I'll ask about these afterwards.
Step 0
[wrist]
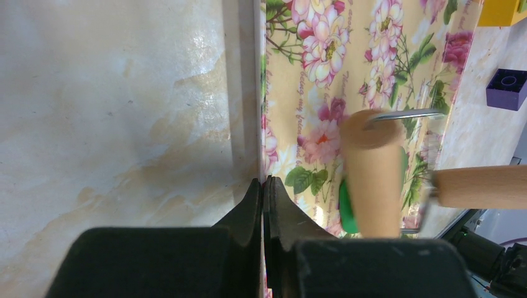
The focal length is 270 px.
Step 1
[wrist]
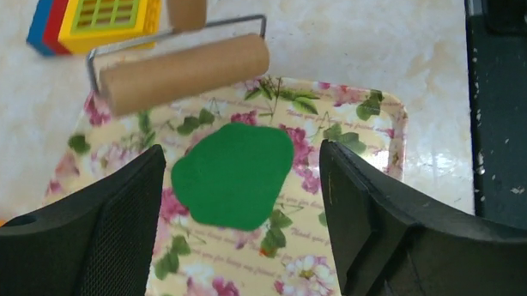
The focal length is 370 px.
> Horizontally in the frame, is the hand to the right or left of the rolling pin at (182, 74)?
Right
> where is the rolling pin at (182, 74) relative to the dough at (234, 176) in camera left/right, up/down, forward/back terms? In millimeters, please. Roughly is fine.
Left: 27 millimetres, up: 79 millimetres, back: 98 millimetres
